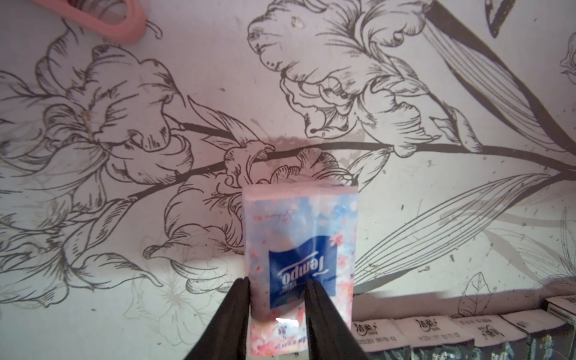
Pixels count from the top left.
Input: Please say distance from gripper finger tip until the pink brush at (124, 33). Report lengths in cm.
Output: 12.6 cm, roughly.
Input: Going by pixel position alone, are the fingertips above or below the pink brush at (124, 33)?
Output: In the picture, the fingertips are below the pink brush at (124, 33).
